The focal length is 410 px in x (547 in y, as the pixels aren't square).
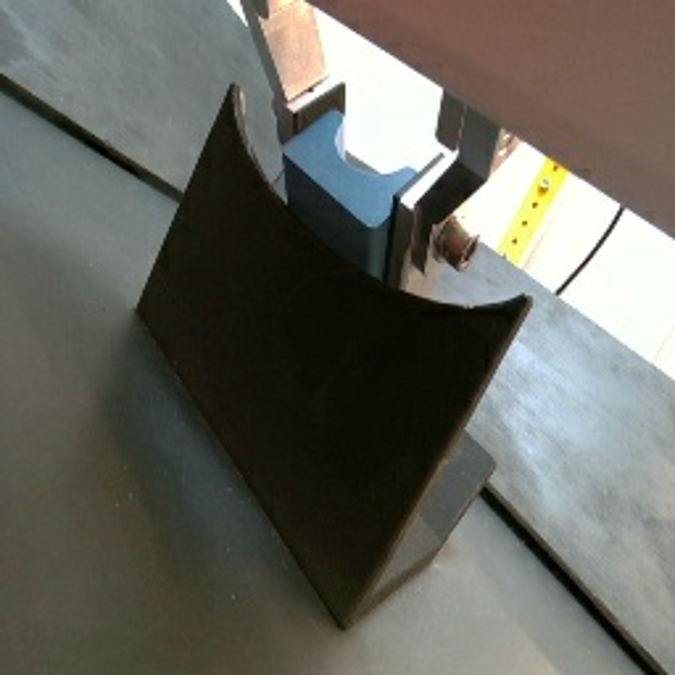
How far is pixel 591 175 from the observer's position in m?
0.062

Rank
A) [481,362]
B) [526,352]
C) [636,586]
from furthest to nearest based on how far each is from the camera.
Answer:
1. [526,352]
2. [636,586]
3. [481,362]

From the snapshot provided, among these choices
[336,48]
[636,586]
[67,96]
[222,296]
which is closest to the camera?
[222,296]

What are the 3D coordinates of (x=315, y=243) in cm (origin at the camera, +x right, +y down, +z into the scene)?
(-0.4, -2.1, 12.2)

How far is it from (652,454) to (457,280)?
0.194m

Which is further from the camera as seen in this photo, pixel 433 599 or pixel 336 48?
pixel 336 48

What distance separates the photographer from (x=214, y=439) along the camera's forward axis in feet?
0.428

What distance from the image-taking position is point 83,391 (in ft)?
0.346

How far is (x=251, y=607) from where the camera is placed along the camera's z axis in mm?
89

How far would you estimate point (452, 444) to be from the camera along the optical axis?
9.7cm

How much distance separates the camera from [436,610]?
0.456 ft

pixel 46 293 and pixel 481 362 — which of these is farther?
pixel 46 293

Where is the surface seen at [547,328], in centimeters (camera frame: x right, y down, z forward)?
(20.5, -0.9, 38.8)

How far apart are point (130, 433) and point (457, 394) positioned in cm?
8.2

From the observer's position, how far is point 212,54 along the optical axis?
0.436m

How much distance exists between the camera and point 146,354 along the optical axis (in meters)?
0.141

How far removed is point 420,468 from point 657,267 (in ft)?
1.654

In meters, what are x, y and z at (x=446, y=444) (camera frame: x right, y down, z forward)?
(0.027, 0.018, 0.096)

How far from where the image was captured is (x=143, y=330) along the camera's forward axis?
153 millimetres

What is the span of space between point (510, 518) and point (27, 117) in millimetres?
386

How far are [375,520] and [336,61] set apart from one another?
28.72 inches

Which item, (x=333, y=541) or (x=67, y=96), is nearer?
(x=333, y=541)
